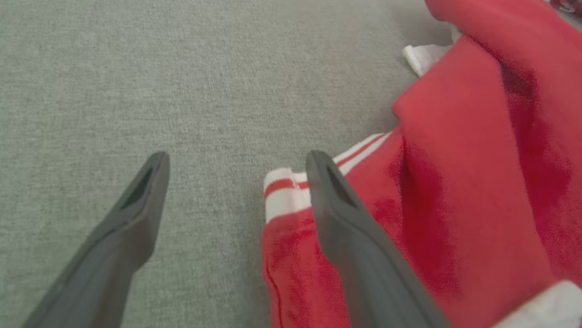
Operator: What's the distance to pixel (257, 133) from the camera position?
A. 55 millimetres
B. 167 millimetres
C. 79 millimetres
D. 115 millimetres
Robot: B
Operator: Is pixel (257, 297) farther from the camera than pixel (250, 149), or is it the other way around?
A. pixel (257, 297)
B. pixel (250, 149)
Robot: B
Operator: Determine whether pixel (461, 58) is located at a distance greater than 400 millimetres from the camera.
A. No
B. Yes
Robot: A
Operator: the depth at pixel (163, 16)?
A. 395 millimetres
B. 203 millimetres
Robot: B
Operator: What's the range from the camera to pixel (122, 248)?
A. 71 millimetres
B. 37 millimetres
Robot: A
